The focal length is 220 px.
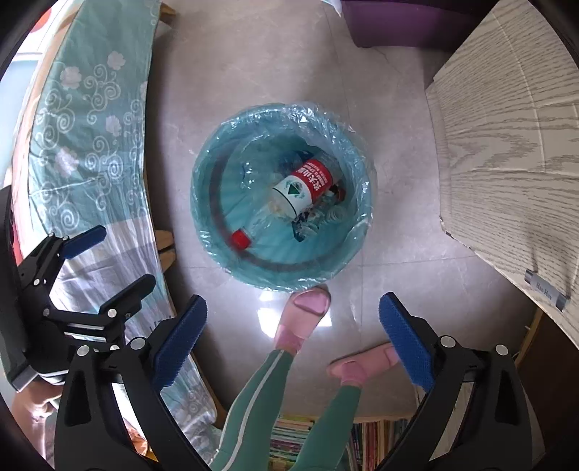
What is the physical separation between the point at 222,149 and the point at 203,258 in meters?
0.42

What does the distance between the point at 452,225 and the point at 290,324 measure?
44.5cm

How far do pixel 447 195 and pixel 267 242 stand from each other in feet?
1.23

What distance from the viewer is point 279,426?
26.57 inches

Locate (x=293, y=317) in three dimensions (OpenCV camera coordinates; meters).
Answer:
(0.002, 0.206, 0.539)

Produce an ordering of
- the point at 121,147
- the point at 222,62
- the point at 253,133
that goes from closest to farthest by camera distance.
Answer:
the point at 253,133, the point at 121,147, the point at 222,62

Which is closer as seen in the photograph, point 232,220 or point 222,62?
point 232,220

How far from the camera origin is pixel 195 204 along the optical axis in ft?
0.92

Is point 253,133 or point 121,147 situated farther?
point 121,147

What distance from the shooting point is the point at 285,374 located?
1.401ft

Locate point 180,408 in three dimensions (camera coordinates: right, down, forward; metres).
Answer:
(-0.347, 0.531, 0.464)

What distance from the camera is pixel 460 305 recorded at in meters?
0.46

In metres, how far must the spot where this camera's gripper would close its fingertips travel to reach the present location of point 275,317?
0.52

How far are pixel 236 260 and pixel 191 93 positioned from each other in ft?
1.75

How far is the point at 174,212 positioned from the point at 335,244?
1.717ft

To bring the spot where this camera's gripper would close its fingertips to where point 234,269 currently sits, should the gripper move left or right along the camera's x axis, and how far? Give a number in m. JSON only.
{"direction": "left", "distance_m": 0.080}

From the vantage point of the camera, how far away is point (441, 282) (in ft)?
1.52

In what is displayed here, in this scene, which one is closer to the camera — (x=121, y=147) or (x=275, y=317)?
(x=121, y=147)

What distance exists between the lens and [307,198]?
333 millimetres

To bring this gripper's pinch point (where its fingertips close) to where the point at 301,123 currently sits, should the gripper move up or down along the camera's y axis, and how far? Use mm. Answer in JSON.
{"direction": "up", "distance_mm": 167}

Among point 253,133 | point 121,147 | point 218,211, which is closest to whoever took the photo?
point 253,133

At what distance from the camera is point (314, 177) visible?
331 mm

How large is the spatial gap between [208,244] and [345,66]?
1.586ft

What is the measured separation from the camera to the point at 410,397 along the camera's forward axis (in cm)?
57.9

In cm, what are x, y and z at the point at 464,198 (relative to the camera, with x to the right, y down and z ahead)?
(29.3, -6.5, 29.0)

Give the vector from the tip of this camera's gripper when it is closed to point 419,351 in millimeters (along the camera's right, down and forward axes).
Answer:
(49, 9, -61)

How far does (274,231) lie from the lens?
1.340 feet
